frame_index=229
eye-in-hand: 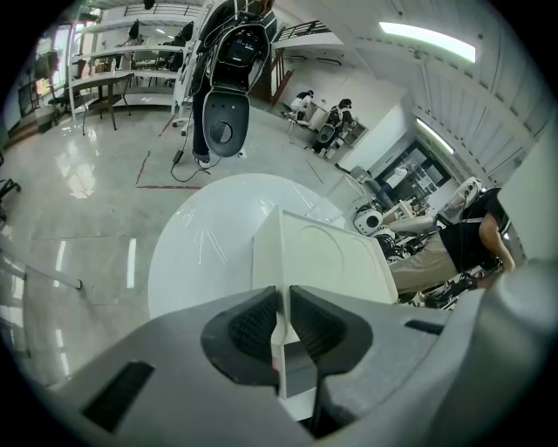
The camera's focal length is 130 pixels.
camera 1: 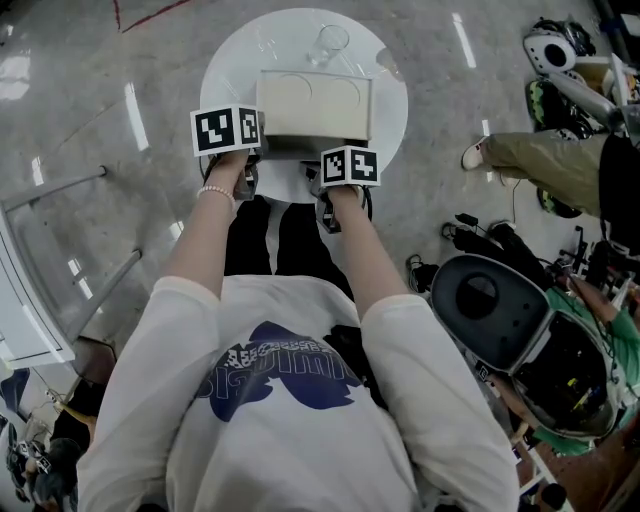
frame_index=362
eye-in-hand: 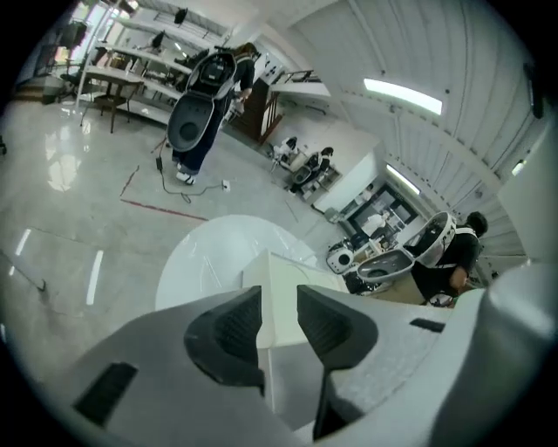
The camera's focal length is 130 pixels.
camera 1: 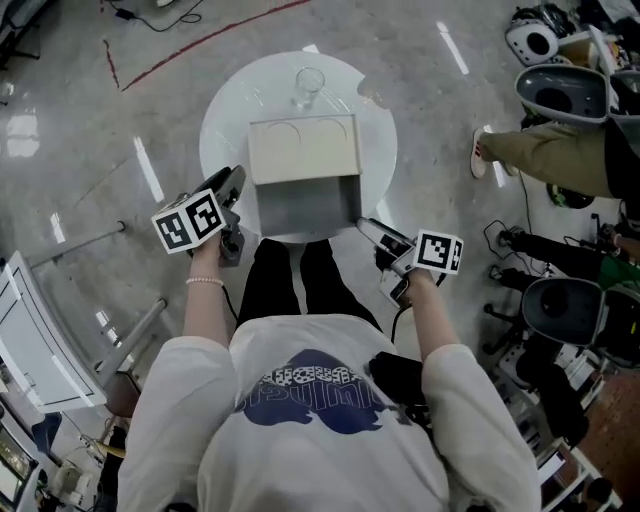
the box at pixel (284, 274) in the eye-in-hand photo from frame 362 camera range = 211 mm
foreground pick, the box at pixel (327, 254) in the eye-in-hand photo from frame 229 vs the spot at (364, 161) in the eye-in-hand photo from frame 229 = the box at pixel (327, 254) in the eye-in-hand photo from frame 229
